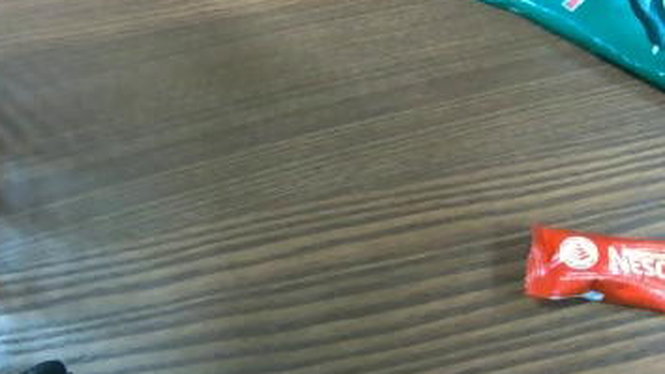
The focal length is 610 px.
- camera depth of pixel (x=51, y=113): 11.9 in.
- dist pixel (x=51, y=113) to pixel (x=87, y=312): 4.1 in.
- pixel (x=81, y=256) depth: 10.5 in.
